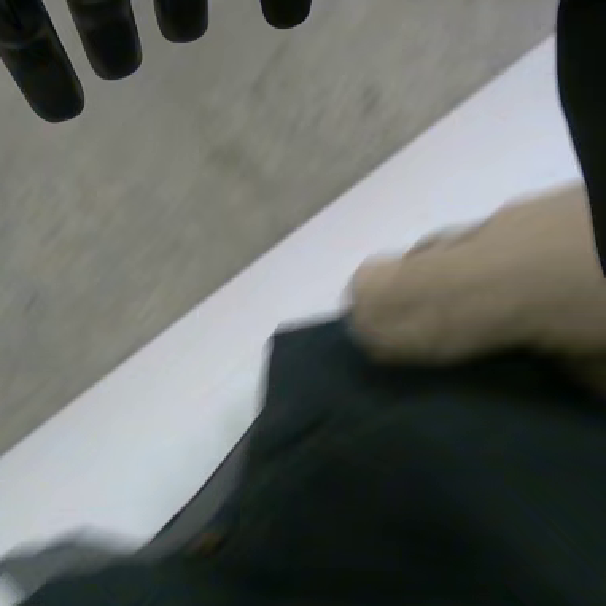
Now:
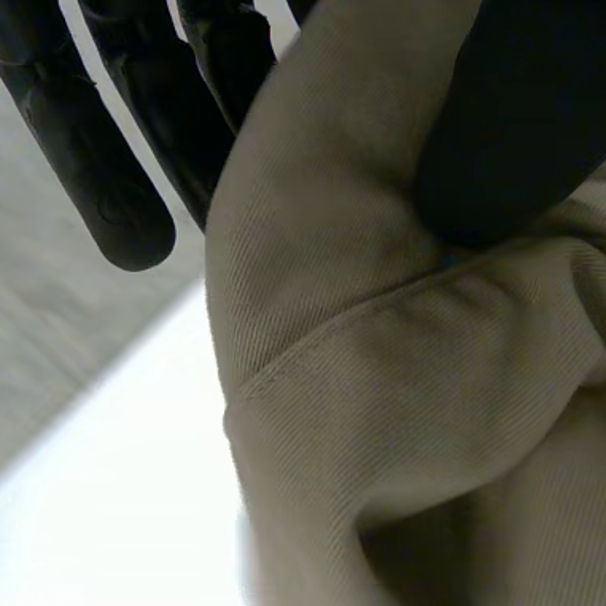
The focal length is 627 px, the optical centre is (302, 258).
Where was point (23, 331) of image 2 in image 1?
[206, 174]
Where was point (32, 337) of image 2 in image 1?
[214, 183]
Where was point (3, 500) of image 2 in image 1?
[179, 336]
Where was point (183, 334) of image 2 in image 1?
[370, 205]
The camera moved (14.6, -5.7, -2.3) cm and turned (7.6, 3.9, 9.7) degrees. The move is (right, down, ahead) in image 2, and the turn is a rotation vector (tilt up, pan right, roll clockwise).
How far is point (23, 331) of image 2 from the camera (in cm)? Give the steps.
Match in image 1: (206, 174)
Lens distortion: small
With the camera's turn undone = (206, 174) rotated by (-7.6, -3.9, -9.7) degrees = (157, 278)
Shift in x = 157 - 23 = 134 px
Pixels from centre = 157 - 302 = -145 px
Depth = (focal length * move right - pixels from centre * move ahead) / shift = (627 * 14.6 - (-145) * (-2.3)) / 134 = (9154.2 - 333.5) / 134 = 8820.7 / 134 = 65.8 cm
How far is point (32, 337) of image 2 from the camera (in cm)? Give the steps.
Match in image 1: (214, 183)
Lens distortion: small
With the camera's turn undone = (214, 183) rotated by (-7.6, -3.9, -9.7) degrees = (166, 285)
Shift in x = 166 - 32 = 134 px
Pixels from centre = 166 - 302 = -136 px
Depth = (focal length * move right - pixels from centre * move ahead) / shift = (627 * 14.6 - (-136) * (-2.3)) / 134 = (9154.2 - 312.8) / 134 = 8841.4 / 134 = 66.0 cm
